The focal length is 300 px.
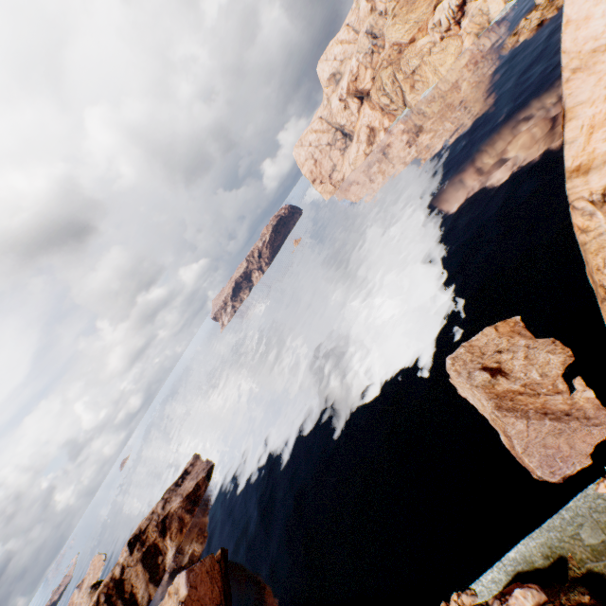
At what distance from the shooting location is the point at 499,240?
37.0 meters

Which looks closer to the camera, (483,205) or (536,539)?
(536,539)

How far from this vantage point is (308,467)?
144 feet

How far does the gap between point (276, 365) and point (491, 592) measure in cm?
6271

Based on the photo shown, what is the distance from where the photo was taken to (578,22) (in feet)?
62.6

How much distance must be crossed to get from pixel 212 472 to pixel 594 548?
7480 centimetres

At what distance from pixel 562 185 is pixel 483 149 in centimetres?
2316

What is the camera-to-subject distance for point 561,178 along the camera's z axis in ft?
113

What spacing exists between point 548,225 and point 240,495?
62.4 metres

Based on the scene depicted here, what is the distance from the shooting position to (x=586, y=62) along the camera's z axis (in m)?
19.8

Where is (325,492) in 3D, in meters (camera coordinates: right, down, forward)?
(2.79, 23.81, 38.00)

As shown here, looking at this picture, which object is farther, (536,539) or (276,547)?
(276,547)

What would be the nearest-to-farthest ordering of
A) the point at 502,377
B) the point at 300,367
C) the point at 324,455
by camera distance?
the point at 502,377 → the point at 324,455 → the point at 300,367

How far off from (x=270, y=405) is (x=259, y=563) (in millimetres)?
29591

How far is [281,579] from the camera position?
118ft

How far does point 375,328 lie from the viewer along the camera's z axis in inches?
1946

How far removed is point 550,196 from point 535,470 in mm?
29549

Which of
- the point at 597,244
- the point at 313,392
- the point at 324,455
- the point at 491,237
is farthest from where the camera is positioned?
the point at 313,392

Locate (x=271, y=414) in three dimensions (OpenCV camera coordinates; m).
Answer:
(-6.79, 23.82, 64.88)

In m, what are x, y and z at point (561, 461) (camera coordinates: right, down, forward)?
(17.33, 10.62, 20.28)

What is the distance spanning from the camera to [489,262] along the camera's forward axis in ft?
120

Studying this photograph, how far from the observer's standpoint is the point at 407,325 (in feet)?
141

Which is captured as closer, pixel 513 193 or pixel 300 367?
pixel 513 193
